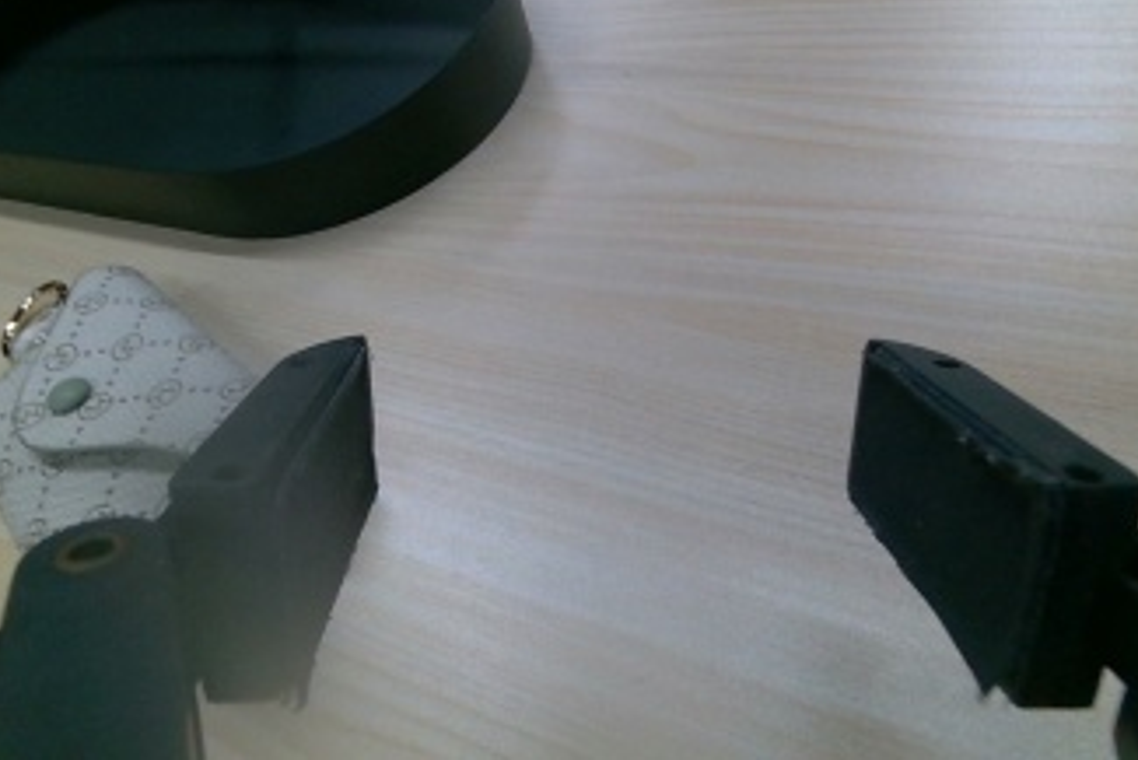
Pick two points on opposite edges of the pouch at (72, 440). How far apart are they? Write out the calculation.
True span ≈ 6.4 cm
Opposite edges: (11, 526), (171, 305)
Span in pixels = sqrt((171 - 11)^2 + (526 - 305)^2) = 273 px
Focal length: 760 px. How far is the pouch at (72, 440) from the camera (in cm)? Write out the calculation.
Depth = focal length * true span / span in pixels = 760 * 6.4 / 273 = 17.8 cm
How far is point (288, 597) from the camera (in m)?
0.073
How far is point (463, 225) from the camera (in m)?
0.226
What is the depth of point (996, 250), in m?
0.177
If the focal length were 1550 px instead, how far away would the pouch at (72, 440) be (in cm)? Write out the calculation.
Depth = focal length * true span / span in pixels = 1550 * 6.4 / 273 = 36.3 cm
